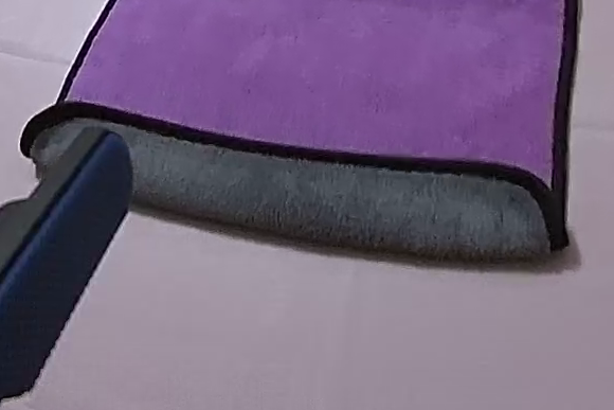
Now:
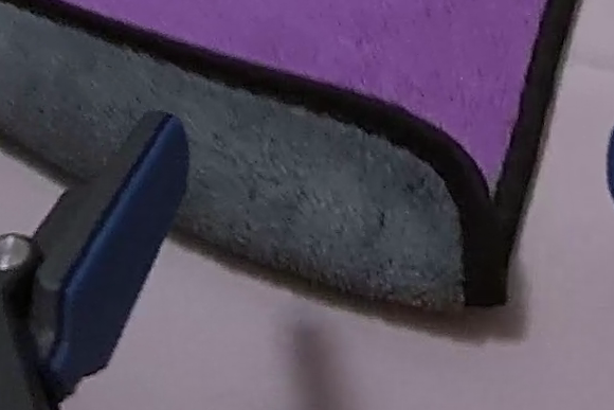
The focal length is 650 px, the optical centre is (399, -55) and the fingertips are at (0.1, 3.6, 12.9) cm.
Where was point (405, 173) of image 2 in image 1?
[508, 193]
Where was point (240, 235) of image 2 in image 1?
[431, 242]
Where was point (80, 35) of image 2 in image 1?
[302, 161]
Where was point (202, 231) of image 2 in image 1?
[409, 246]
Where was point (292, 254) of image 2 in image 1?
[461, 245]
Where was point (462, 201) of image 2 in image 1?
[540, 200]
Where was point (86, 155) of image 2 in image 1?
[329, 224]
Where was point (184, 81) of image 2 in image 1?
[379, 174]
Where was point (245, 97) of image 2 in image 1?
[416, 175]
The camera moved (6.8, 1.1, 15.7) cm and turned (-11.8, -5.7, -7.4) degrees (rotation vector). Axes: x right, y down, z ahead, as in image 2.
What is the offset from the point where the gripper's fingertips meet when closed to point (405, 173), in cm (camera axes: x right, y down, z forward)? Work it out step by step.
In image 1: (508, 193)
Lens distortion: significant, but it mostly cancels in the depth
With the camera's turn undone = (508, 193) rotated by (11.8, 5.7, 7.4) degrees = (544, 68)
Parallax in x = 544 − 405 = 139 px
Pixels from centre = 544 − 399 = 145 px
Depth = (focal length × move right − pixels from centre × move ahead) / parallax = (650 × 6.8 − 145 × 15.7) / 139 = (4420 − 2276.5) / 139 = 2143.5 / 139 = 15.4 cm
Right of the camera ≈ 0.2 cm
Down from the camera ≈ 5.7 cm
Offset = (right, down, depth) − fingertips = (0.2, 5.7, 15.4) − (0.1, 3.6, 12.9) = (0.1, 2.1, 2.5) cm
Is that point where the fingertips would close? no
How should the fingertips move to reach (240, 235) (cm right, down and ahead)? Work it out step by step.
In image 1: (431, 242)
Lens distortion: significant, but it mostly cancels in the depth
With the camera's turn undone = (431, 242) rotated by (11.8, 5.7, 7.4) degrees = (464, 99)
Parallax in x = 464 − 240 = 224 px
Pixels from centre = 464 − 399 = 65 px
Depth = (focal length × move right − pixels from centre × move ahead) / parallax = (650 × 6.8 − 65 × 15.7) / 224 = (4420 − 1020.5) / 224 = 3399.5 / 224 = 15.2 cm
Right of the camera ≈ -4.1 cm
Down from the camera ≈ 7.5 cm
Offset = (right, down, depth) − fingertips = (-4.1, 7.5, 15.2) − (0.1, 3.6, 12.9) = (-4.2, 3.9, 2.3) cm
Is that point where the fingertips would close? no
